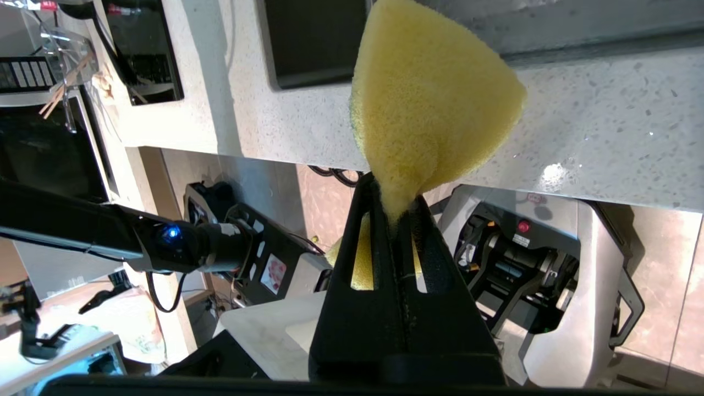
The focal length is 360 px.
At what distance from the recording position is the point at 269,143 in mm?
535

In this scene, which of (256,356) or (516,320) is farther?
(516,320)

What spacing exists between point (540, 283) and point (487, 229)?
20.6 centimetres

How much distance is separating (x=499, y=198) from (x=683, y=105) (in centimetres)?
78.7

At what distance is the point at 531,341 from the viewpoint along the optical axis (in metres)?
1.012

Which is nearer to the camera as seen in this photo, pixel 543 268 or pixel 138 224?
pixel 138 224

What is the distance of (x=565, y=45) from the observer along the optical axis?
41.2cm

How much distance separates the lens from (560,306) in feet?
3.213

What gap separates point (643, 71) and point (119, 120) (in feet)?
3.862

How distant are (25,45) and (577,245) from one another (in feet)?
6.266

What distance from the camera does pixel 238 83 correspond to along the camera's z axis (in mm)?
545

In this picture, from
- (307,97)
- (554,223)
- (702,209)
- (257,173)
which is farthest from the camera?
(257,173)

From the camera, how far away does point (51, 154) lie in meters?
1.100

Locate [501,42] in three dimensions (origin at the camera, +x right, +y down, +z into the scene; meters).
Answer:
(0.194, -0.205, 0.454)

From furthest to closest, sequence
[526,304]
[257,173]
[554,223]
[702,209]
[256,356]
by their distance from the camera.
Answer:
[257,173] > [526,304] > [554,223] > [256,356] > [702,209]

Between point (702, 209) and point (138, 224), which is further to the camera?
point (138, 224)

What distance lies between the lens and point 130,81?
82.4 centimetres

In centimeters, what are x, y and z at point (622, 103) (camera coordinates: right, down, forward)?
(18.1, -6.5, 23.3)

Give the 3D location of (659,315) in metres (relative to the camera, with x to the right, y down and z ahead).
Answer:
(0.874, 0.328, 0.990)

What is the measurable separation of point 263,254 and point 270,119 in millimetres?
249

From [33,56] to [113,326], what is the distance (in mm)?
1063

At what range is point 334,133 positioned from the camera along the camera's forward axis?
0.432 metres

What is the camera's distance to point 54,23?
1003 mm
